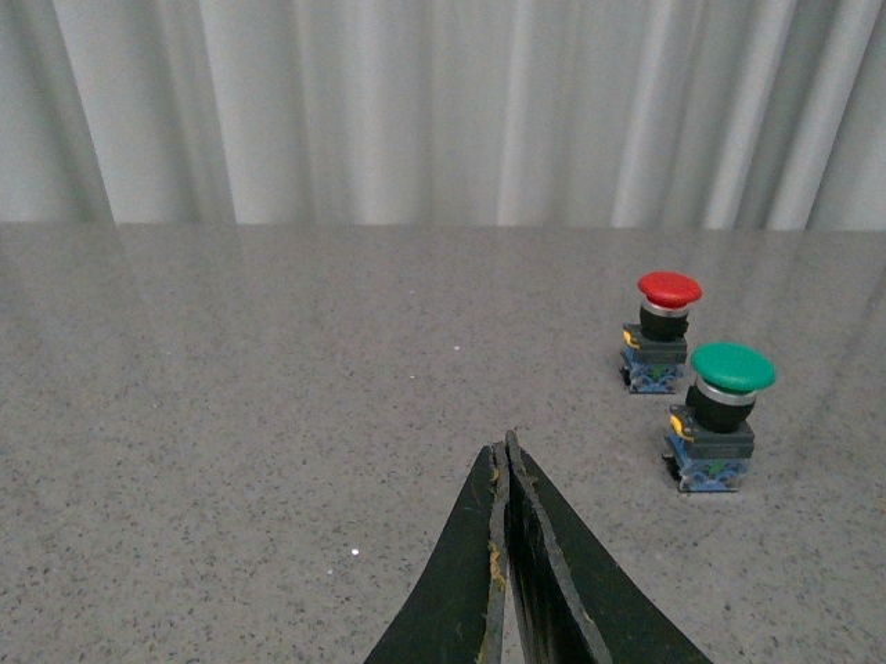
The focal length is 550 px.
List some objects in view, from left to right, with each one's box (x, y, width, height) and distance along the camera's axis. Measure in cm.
- red push button: [638, 271, 64, 39], 33.8 cm
- green push button: [691, 342, 84, 52], 26.6 cm

